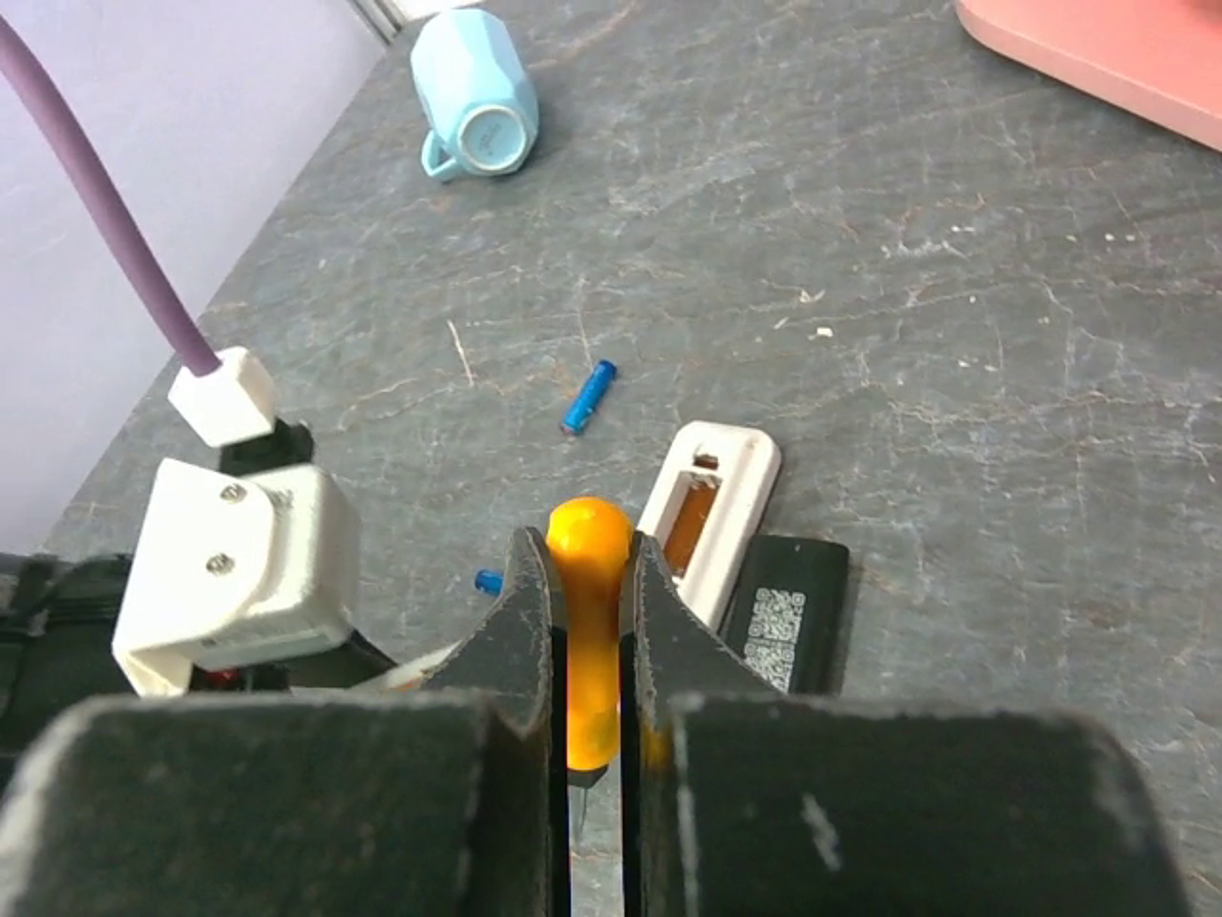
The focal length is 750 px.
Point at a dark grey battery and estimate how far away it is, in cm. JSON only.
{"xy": [783, 619], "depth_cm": 27.3}
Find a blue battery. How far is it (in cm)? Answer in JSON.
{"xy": [604, 373], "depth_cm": 38.9}
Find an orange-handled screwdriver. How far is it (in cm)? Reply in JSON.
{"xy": [587, 530], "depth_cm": 12.6}
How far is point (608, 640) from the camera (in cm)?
13.6
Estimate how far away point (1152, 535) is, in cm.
24.3
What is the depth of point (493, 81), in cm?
49.3
